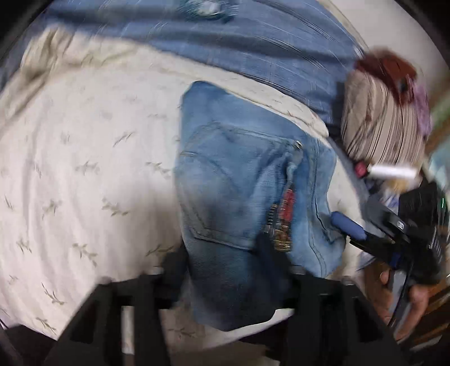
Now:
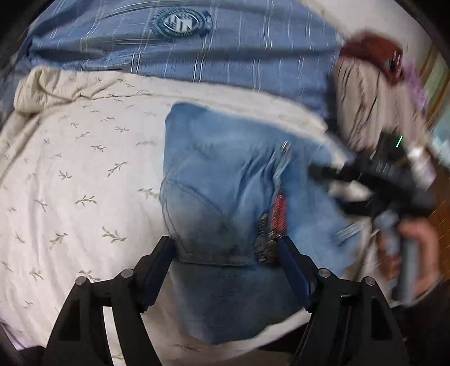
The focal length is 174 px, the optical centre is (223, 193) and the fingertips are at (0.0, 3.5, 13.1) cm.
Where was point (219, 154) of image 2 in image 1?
[238, 138]
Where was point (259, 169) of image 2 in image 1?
[275, 160]
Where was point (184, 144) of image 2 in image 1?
[205, 121]
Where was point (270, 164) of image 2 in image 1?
[285, 158]
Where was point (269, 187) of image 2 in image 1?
[282, 179]
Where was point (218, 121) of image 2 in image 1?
[238, 106]
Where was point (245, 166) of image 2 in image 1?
[263, 155]
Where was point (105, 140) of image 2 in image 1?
[114, 108]
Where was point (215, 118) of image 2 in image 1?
[236, 102]
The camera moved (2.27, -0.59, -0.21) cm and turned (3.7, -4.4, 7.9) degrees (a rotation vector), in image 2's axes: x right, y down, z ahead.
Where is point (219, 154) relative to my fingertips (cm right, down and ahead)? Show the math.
Match in image 1: (238, 138)
Lens distortion: small
With the camera's turn undone = (238, 138) rotated by (-3.7, 4.4, -7.9) degrees = (244, 147)
Shift in x = 244 - 219 = 25 px
Pixels from centre = 244 - 223 = 21 px
Depth = (focal length * move right - pixels from centre * move ahead) / shift = (174 * 2.27 - 21 * (-0.21)) / 25 = (394.98 - (-4.41)) / 25 = 399.39 / 25 = 16.0 cm
Right of the camera = (x - centre x) * depth / focal length = (219 - 223) * 16.0 / 174 = -0.4 cm
Down from the camera = (y - centre y) * depth / focal length = (154 - 193) * 16.0 / 174 = -3.6 cm
From the fingertips = (right, down, depth) - fingertips = (-0.4, -3.6, 16.0) - (0.0, 3.5, 13.1) = (-0.4, -7.1, 2.9) cm
Between the fingers? no
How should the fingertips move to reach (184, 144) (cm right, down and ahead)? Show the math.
Match in image 1: (205, 121)
Lens distortion: small
With the camera's turn undone = (205, 121) rotated by (-3.7, 4.4, -7.9) degrees = (210, 136)
Shift in x = 210 - 184 = 26 px
Pixels from centre = 210 - 223 = -13 px
Depth = (focal length * move right - pixels from centre * move ahead) / shift = (174 * 2.27 - (-13) * (-0.21)) / 26 = (394.98 - 2.73) / 26 = 392.25 / 26 = 15.1 cm
Right of the camera ≈ -3.5 cm
Down from the camera ≈ -4.4 cm
From the fingertips = (right, down, depth) - fingertips = (-3.5, -4.4, 15.1) - (0.0, 3.5, 13.1) = (-3.5, -7.9, 2.0) cm
Between the fingers? no
